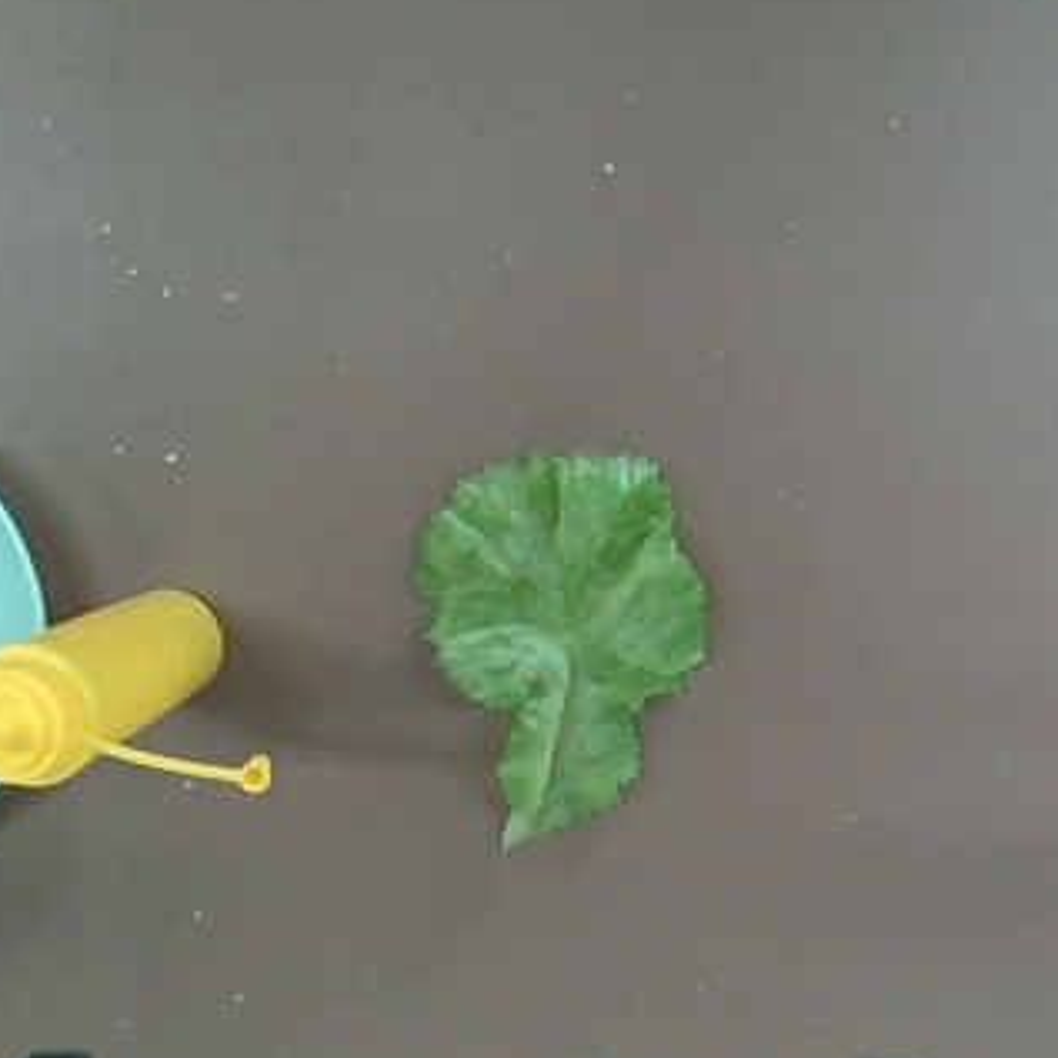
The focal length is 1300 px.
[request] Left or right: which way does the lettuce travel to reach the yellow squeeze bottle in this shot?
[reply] Left.
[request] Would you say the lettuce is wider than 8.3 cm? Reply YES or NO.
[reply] YES.
